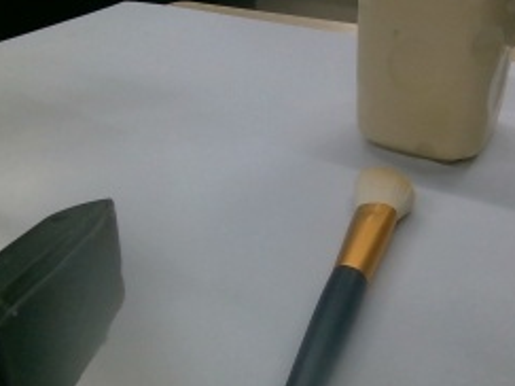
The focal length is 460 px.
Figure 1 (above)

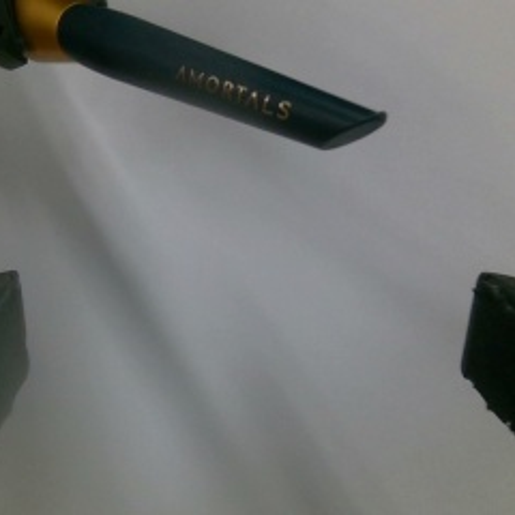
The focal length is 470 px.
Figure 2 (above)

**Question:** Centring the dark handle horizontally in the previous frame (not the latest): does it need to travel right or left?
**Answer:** left

